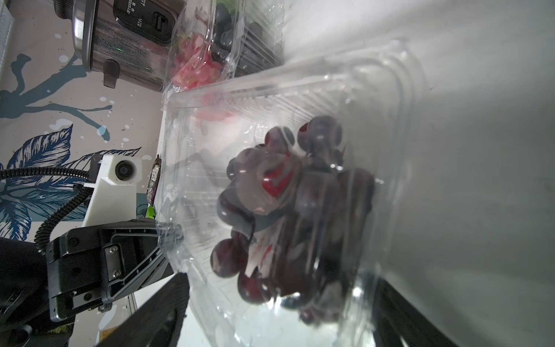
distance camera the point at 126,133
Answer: 62.1cm
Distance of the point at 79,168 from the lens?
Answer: 55.8cm
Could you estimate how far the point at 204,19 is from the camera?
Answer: 22.9cm
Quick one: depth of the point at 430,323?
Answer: 6.4cm
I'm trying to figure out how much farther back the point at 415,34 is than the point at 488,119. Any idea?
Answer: 2.4cm
